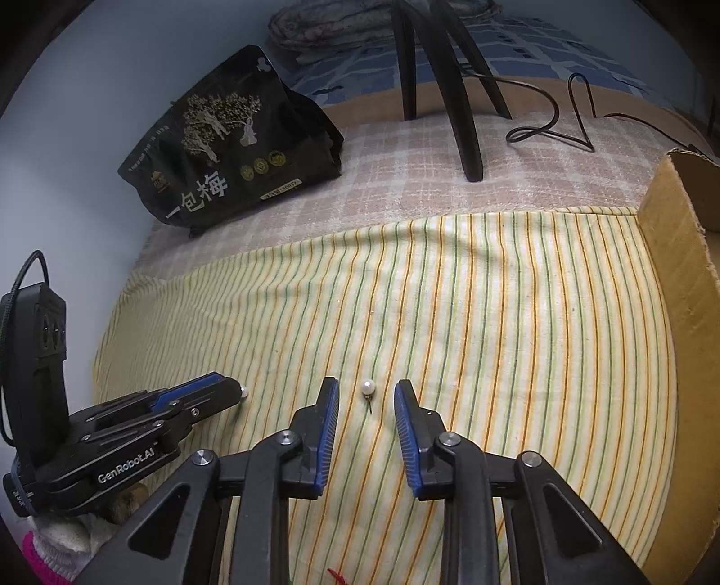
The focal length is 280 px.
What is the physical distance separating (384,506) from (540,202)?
208 mm

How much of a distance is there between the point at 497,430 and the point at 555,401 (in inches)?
1.28

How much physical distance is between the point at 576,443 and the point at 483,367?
0.065 meters

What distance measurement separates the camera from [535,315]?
125mm

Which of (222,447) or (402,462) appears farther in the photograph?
(222,447)

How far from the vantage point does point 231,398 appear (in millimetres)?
163

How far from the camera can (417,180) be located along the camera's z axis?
0.198 meters

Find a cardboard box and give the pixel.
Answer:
(679, 269)

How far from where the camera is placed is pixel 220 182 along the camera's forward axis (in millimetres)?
235

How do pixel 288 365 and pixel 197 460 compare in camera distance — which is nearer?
pixel 197 460

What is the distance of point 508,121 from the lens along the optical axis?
0.632ft

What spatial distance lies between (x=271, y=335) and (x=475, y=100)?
12.51 inches

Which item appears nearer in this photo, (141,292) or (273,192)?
(273,192)

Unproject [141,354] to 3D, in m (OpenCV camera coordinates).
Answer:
(-0.265, 0.050, 0.254)

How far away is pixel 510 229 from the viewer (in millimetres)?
147

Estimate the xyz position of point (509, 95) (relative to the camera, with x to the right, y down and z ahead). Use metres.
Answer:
(0.166, -0.246, 0.207)

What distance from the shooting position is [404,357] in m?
0.146

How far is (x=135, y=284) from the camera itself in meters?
0.323
